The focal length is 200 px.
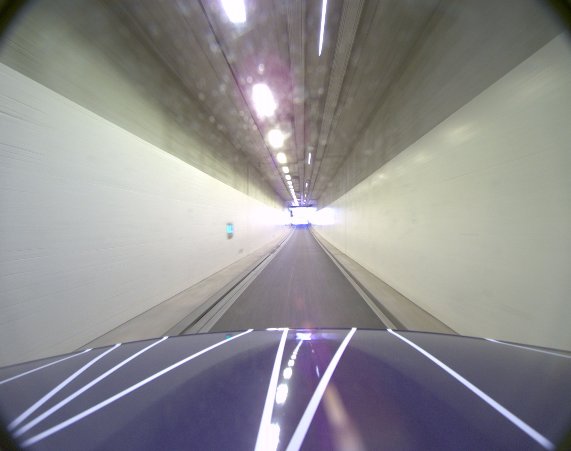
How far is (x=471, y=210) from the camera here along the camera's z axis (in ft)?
7.99

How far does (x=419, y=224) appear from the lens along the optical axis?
3.51 meters

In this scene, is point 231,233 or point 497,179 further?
point 231,233

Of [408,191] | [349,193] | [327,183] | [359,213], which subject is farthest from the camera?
[327,183]

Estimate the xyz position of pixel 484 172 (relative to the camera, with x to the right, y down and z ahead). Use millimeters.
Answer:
(2232, -620, 2257)

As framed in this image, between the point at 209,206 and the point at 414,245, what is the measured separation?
5.32m

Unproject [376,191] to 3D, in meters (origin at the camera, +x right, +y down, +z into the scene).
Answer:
(2.51, -1.00, 5.62)

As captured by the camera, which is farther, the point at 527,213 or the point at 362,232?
the point at 362,232

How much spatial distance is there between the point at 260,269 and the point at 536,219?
22.8ft

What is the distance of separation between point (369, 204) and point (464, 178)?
3.61m

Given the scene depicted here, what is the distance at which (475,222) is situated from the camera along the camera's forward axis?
7.81ft

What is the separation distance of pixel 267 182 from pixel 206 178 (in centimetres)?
993

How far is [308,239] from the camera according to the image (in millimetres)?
19565

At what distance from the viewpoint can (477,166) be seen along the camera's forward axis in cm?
235

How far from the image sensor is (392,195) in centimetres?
457

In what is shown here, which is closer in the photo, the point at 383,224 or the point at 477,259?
the point at 477,259

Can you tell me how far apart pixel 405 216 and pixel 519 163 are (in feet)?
7.03

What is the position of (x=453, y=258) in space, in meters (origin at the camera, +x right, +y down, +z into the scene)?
(2.28, 0.42, 2.74)

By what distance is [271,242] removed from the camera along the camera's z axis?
57.0 ft

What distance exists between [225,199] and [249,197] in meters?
3.15

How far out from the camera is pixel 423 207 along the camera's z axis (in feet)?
11.2

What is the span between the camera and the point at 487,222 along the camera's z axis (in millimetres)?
2233

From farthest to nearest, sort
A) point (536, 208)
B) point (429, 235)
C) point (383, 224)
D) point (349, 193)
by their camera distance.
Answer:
point (349, 193), point (383, 224), point (429, 235), point (536, 208)
